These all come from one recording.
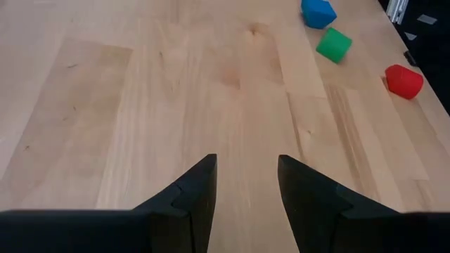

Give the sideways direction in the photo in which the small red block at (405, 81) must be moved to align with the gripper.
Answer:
Left.
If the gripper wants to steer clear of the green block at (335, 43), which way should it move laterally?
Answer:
Left.
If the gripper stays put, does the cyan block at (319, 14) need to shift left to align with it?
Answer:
Yep.
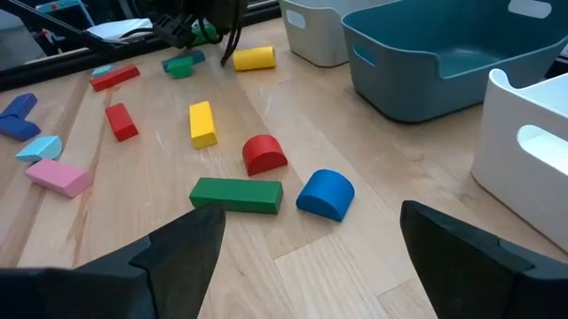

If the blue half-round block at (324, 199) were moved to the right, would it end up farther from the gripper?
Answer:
Yep.
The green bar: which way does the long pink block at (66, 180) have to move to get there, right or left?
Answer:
Right.
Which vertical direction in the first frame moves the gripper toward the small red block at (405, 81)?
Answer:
Up.
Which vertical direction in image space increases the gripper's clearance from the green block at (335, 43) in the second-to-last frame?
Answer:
Down.
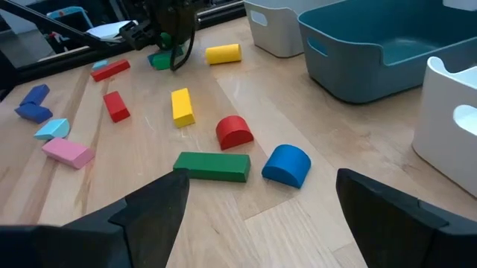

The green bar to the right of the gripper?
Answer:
Nope.
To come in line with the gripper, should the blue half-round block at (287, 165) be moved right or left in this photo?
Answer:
Left.
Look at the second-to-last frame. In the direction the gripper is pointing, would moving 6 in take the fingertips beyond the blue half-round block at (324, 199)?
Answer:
Yep.
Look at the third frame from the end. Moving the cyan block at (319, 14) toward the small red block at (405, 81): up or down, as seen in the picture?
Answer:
Down.
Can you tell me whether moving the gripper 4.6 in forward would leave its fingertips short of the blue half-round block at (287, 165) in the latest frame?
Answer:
Nope.
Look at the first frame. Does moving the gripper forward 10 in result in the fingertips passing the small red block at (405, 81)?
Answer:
Yep.
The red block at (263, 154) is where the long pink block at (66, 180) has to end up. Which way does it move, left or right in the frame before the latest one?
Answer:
Right.
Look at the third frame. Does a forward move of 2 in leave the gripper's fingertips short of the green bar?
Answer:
Yep.
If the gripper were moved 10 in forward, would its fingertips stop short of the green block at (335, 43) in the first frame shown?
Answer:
Nope.
